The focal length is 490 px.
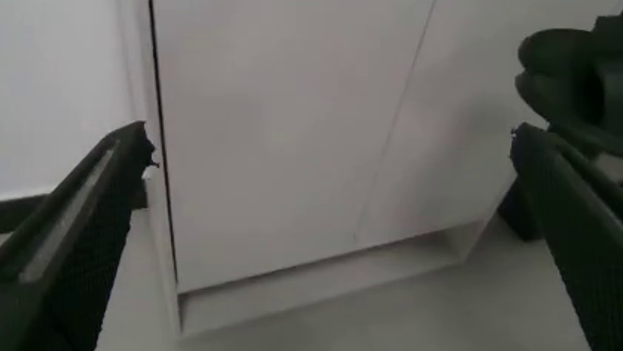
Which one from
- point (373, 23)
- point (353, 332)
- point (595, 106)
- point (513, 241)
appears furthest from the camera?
point (513, 241)

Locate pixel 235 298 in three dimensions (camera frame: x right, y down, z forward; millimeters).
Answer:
(-126, 201, 797)

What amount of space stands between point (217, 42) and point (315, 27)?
0.093m

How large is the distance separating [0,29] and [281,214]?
0.436 metres

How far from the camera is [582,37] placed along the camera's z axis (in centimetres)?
33.9

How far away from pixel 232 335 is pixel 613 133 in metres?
0.632

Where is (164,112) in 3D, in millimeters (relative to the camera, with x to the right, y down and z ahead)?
(-135, -58, 433)

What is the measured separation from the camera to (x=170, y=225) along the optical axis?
1.826ft

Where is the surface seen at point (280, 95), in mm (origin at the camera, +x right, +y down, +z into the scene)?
(-33, -80, 482)

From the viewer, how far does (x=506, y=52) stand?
579mm

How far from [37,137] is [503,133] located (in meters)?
0.702

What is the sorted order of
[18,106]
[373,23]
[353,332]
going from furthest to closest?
1. [353,332]
2. [18,106]
3. [373,23]

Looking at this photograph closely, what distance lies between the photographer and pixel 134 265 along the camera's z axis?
817mm

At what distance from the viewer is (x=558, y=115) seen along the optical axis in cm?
32.9

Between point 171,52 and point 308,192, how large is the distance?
285 mm

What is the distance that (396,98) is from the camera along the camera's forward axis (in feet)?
1.832

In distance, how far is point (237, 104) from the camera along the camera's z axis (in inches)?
18.39

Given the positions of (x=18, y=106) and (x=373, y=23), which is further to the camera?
(x=18, y=106)

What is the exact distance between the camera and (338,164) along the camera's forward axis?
1.989 feet

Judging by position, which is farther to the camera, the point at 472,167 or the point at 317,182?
the point at 472,167

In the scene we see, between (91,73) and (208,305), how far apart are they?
0.402 meters

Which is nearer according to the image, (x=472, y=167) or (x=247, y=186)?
(x=247, y=186)

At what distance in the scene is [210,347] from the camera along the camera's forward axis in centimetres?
75.9
